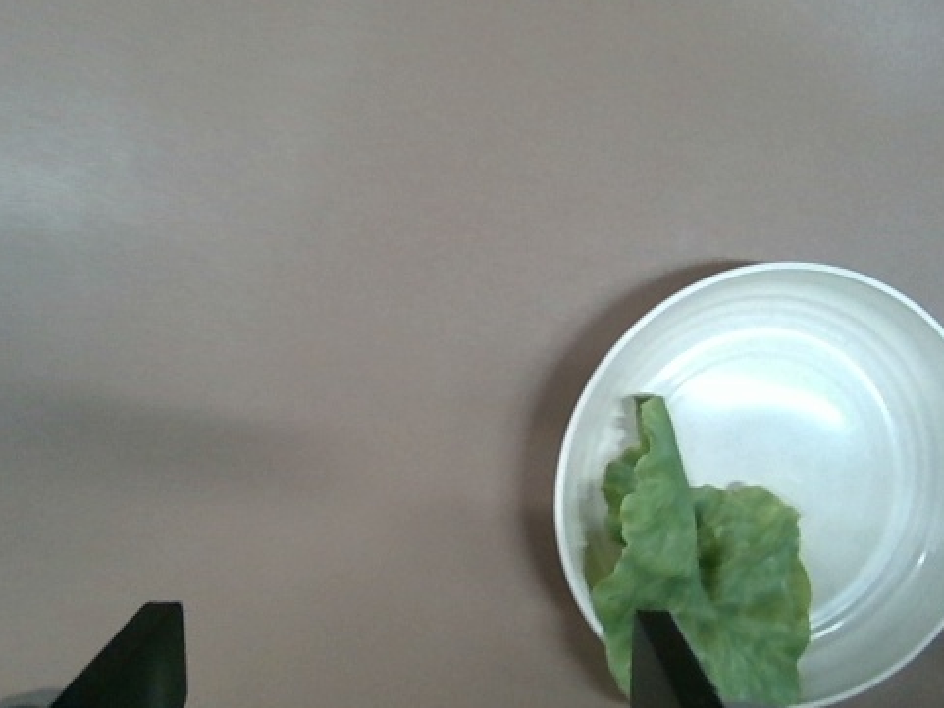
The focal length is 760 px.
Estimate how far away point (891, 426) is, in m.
0.35
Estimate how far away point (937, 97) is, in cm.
34.2
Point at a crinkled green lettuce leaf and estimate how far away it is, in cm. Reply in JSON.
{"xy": [711, 556], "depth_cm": 34.1}
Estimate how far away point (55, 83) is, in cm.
31.2
